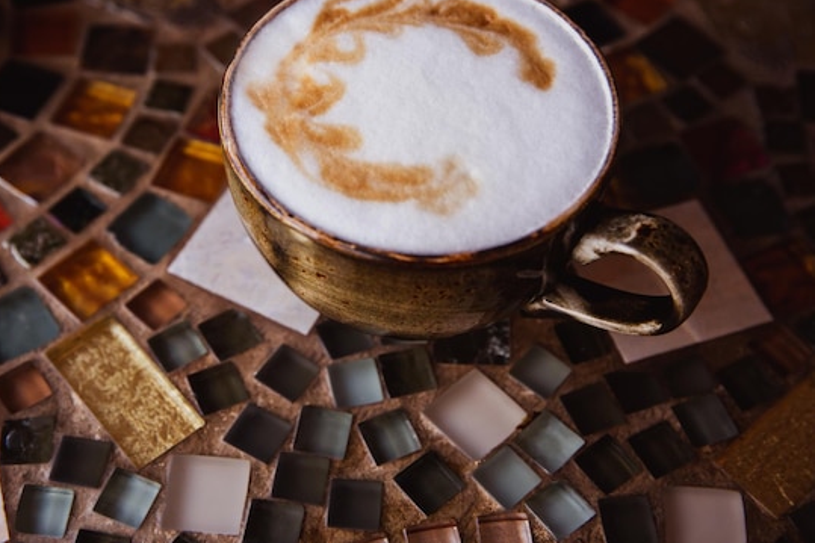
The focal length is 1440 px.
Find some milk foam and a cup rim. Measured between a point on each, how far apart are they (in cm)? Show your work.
Milk foam: at (434, 120), depth ≈ 35.7 cm
Cup rim: at (390, 254), depth ≈ 33.2 cm
Gap across the image ≈ 3.5 cm
Depth gap = 35.7 − 33.2 = 2.5 cm
Distance = √(gap across the image² + depth gap²) = √(3.5² + 2.5²) = 4.3 cm
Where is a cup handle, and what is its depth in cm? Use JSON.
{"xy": [619, 303], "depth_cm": 36.1}
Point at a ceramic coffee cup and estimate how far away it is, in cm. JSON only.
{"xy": [424, 265], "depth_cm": 33.2}
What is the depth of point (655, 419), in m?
0.382
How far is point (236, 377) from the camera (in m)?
0.386
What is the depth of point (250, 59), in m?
0.370
